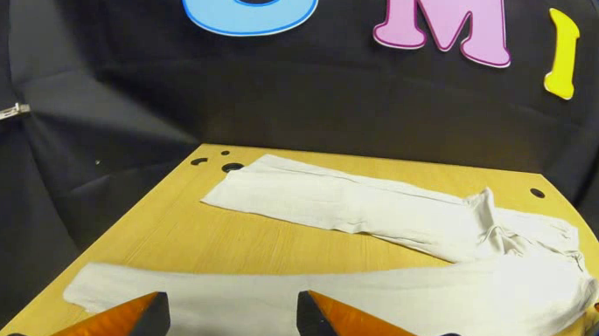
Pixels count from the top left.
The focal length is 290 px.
Quick one: depth of the wooden table seen at x=165, y=244?
390 millimeters
Quick one: depth of pixel x=149, y=73?
576 millimeters
Quick one: depth of pixel x=412, y=325?
272 millimeters
Quick one: depth of pixel x=89, y=138?
607 millimeters
Quick one: depth of pixel x=216, y=286?
314 millimeters
